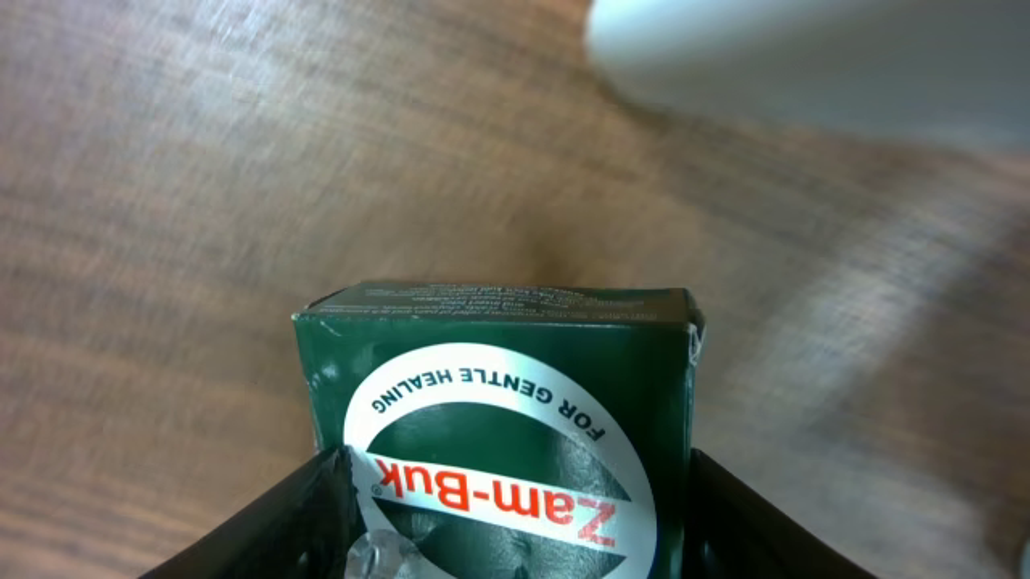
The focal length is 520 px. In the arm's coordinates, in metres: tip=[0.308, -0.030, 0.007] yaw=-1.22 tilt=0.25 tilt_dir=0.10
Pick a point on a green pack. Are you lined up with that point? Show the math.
Green pack: at (502, 394)
Spot straight below the gripper: (512, 475)
Error right in the image ≈ -0.002 m
Error up in the image ≈ 0.021 m
Image right, in the arm's axes = (cos(yaw), sin(yaw)) = (cos(-1.22), sin(-1.22)) = (0.344, -0.939)
Image up, in the arm's axes = (-sin(yaw), cos(yaw)) = (0.939, 0.344)
Move = error right × image right + error up × image up = -0.002 × (0.344, -0.939) + 0.021 × (0.939, 0.344) = (0.019, 0.009) m
New position = tip + move = (0.308, -0.030) + (0.019, 0.009) = (0.327, -0.021) m
Distance to move = √(0.019² + 0.009²) = 0.021 m
Lined up (within 0.02 m)? 0.021 ≥ 0.02, so no
